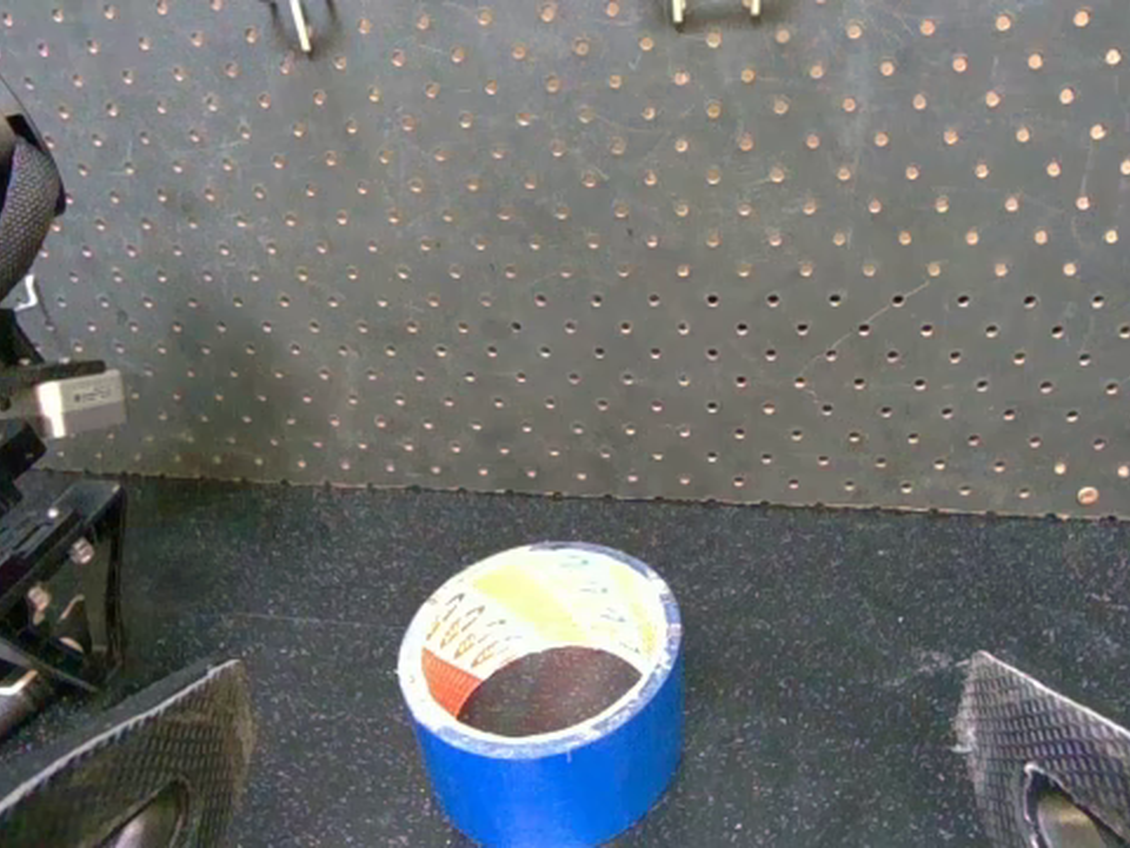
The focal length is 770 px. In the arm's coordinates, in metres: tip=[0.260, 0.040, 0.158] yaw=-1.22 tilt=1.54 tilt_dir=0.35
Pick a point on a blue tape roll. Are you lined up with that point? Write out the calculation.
Blue tape roll: pixel (542, 693)
Where the gripper would land if lowered vertically: below the picture
Gap right in the picture ≈ -0.036 m
Gap up in the picture ≈ 0.128 m
Picture right, in the arm's axes = (cos(yaw), sin(yaw)) = (cos(-1.22), sin(-1.22)) = (0.344, -0.939)
Picture up, in the arm's axes = (-sin(yaw), cos(yaw)) = (0.939, 0.344)
Move = gap right × picture right + gap up × picture up = -0.036 × (0.344, -0.939) + 0.128 × (0.939, 0.344) = (0.108, 0.078) m
Target = tip + move = (0.260, 0.040) + (0.108, 0.078) = (0.368, 0.118) m
Distance to move = √(0.108² + 0.078²) = 0.133 m
Lined up (within 0.02 m)? 0.133 ≥ 0.02, so no
